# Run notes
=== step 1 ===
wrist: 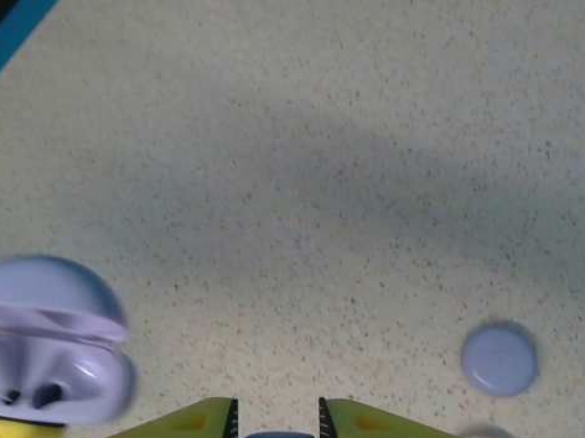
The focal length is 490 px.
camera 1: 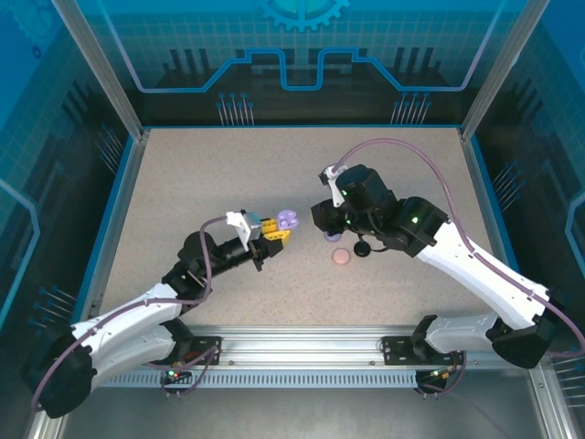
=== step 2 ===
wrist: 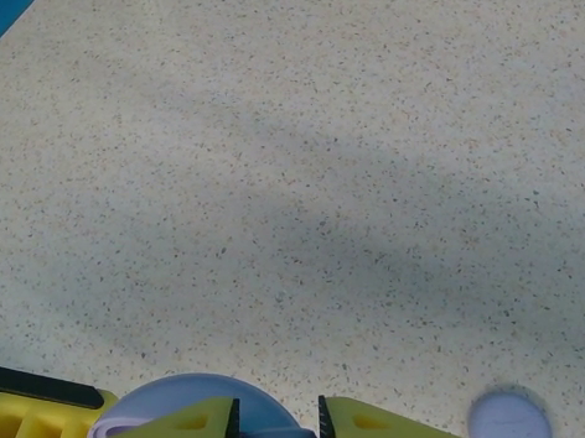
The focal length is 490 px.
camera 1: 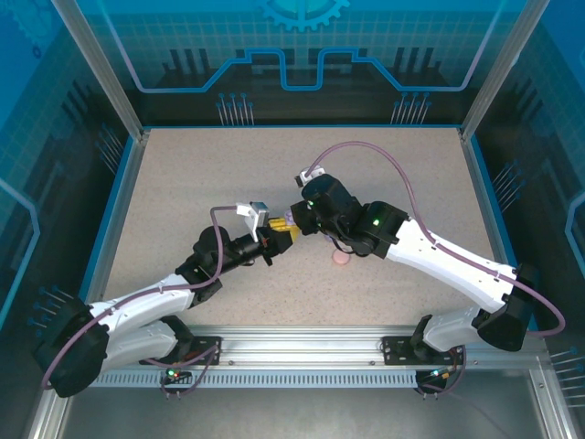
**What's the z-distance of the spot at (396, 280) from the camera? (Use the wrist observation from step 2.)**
Around 375 millimeters

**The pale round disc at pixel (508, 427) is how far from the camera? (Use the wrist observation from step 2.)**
Around 302 millimeters

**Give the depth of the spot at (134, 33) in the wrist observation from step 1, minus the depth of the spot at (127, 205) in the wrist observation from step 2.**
135 millimeters

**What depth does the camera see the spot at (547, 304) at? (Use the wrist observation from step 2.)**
Around 354 millimeters

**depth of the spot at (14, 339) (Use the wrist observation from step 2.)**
Around 389 millimeters

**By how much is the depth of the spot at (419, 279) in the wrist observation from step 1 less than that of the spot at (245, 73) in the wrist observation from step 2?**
107 millimeters

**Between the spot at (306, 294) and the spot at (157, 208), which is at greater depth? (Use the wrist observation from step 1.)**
The spot at (157, 208)

